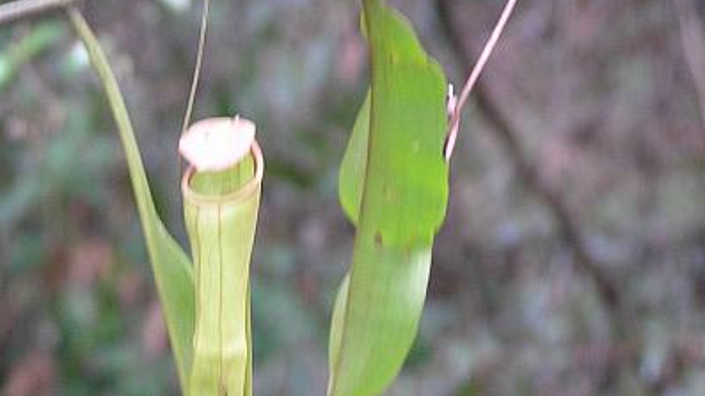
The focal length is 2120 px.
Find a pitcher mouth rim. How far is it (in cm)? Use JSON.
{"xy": [229, 196], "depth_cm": 69.9}
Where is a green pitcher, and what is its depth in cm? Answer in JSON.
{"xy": [222, 299], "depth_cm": 70.5}
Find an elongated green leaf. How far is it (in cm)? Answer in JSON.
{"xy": [182, 338], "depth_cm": 77.0}
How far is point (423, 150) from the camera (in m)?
0.714
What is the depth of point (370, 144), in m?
0.721
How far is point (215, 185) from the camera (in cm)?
70.5
